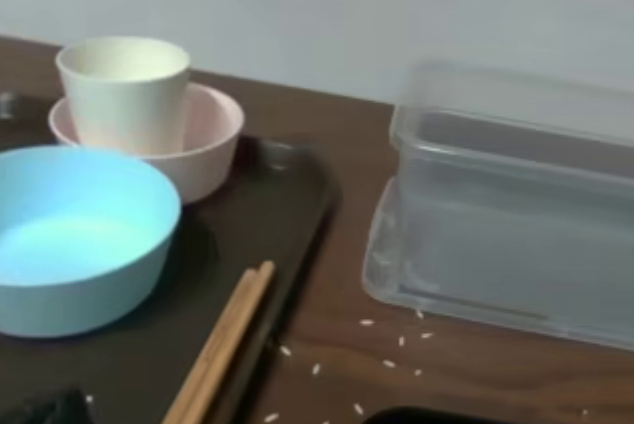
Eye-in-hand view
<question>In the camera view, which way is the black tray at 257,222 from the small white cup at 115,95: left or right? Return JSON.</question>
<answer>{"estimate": "right"}</answer>
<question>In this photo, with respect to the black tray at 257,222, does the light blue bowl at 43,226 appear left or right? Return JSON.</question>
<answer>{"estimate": "left"}</answer>
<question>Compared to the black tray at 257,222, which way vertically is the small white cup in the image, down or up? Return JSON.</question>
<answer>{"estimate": "up"}</answer>
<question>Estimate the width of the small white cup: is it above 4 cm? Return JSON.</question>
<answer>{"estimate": true}</answer>
